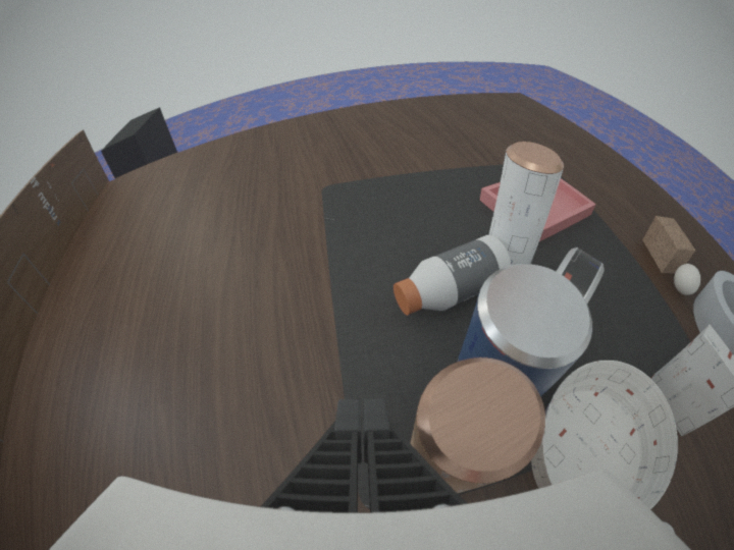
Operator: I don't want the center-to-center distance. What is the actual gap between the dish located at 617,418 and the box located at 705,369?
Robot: About 34 millimeters.
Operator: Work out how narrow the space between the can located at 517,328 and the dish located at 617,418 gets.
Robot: About 7 millimeters.
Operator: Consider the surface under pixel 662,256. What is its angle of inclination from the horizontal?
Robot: About 90 deg.
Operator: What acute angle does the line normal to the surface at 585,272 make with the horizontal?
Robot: About 80 deg.
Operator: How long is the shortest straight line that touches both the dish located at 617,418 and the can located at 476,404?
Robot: About 36 millimeters.
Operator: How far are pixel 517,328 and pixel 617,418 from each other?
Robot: About 172 millimeters.
